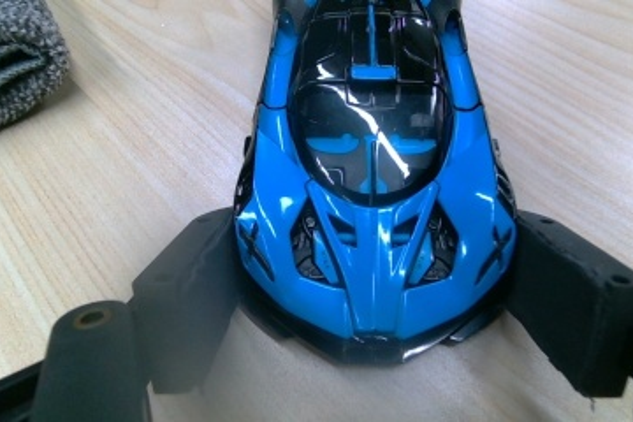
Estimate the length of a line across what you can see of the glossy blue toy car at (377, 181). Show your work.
Physical size ~ 6.5 cm
Endpoints: (240, 181), (507, 181)
Size in pixels = 507 - 240 = 267 px
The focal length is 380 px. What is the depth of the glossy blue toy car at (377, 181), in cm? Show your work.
Depth = focal length * physical size / size in pixels = 380 * 6.5 / 267 = 9.3 cm
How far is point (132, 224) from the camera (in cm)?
11.4
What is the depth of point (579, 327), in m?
0.066
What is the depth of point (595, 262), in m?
0.066
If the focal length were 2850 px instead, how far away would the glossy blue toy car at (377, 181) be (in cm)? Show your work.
Depth = focal length * physical size / size in pixels = 2850 * 6.5 / 267 = 69.4 cm
